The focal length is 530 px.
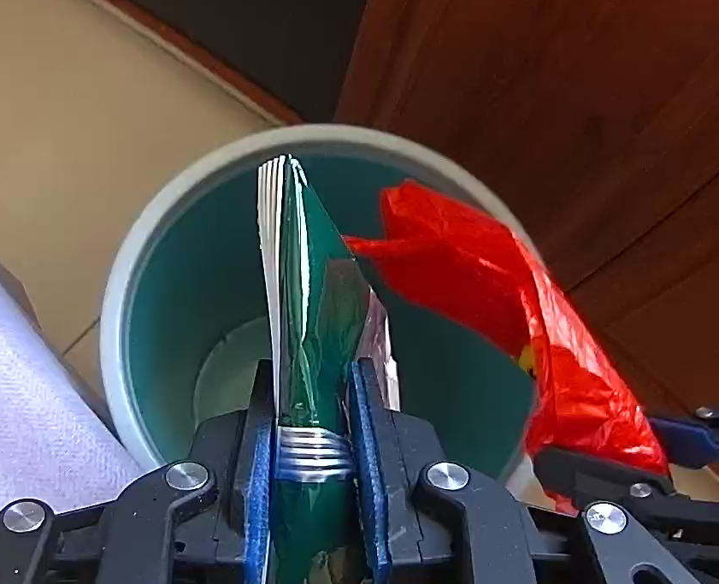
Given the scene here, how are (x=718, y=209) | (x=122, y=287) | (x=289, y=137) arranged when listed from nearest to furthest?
(x=122, y=287)
(x=289, y=137)
(x=718, y=209)

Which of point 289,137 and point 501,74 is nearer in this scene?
point 289,137

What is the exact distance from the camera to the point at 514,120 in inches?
19.09

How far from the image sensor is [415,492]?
82 millimetres

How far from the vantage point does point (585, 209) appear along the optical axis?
510 mm

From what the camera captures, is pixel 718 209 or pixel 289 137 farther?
pixel 718 209

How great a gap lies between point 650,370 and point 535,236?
256 mm

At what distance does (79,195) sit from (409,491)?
76.2 centimetres

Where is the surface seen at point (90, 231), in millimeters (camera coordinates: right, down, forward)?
(-384, -83, 679)

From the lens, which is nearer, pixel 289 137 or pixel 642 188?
pixel 289 137

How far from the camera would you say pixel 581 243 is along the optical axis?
1.803 feet

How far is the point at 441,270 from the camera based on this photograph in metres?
0.20

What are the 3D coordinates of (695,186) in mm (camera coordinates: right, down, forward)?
(310, -87, 402)

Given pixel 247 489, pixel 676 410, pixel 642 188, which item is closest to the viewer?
pixel 247 489

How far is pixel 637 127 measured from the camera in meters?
0.40

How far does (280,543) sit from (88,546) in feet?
0.14

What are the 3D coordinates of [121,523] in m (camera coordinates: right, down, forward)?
(-0.033, 0.034, 0.065)

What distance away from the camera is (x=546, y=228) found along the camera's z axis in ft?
1.87

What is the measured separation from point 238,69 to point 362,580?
73.4 cm

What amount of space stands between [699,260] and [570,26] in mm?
266

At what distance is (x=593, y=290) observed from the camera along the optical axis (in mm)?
590

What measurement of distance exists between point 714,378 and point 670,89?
393 millimetres

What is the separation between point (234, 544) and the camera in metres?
0.07
